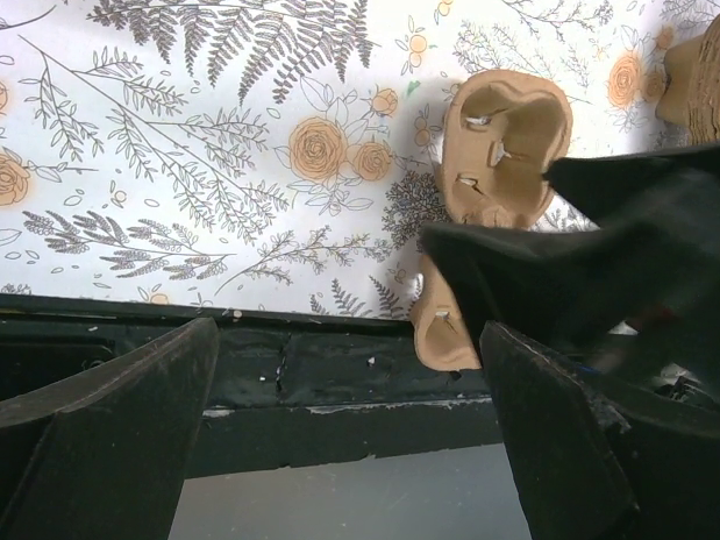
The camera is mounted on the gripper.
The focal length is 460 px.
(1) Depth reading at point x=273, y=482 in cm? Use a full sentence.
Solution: Point x=273, y=482 lies at roughly 36.2 cm from the camera.
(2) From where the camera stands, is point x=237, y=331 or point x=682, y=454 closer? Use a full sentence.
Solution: Looking at point x=237, y=331 and point x=682, y=454, what sits nearer the lens is point x=682, y=454.
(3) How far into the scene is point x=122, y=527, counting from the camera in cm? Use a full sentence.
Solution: Point x=122, y=527 sits 9.0 cm from the camera.
